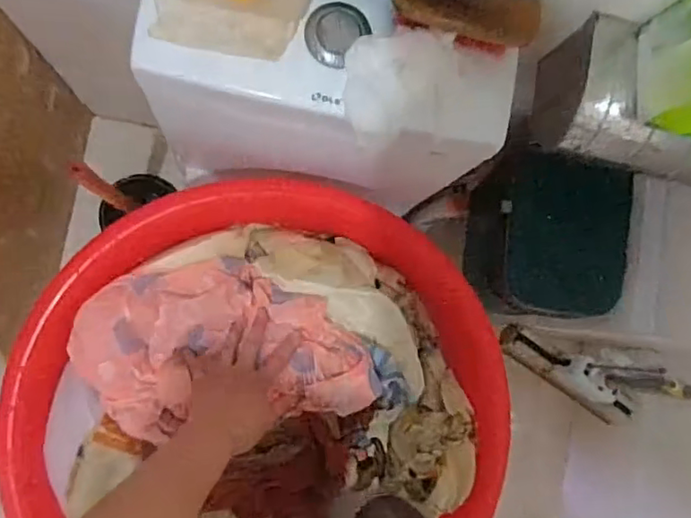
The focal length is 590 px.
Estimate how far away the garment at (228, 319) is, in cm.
64.7
